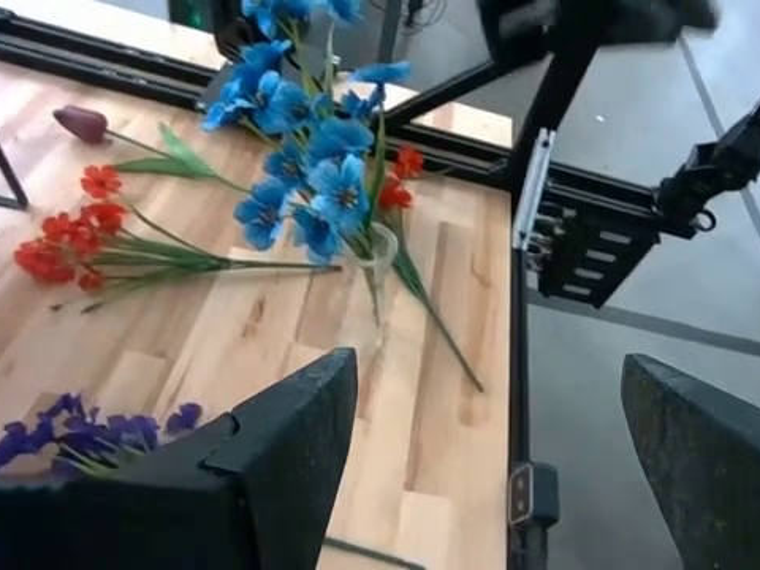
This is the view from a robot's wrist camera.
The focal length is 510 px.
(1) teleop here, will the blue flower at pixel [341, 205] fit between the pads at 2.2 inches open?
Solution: Yes
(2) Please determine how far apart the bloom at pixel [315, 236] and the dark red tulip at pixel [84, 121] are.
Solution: About 19.4 inches
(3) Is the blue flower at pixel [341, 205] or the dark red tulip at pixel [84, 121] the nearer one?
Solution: The blue flower
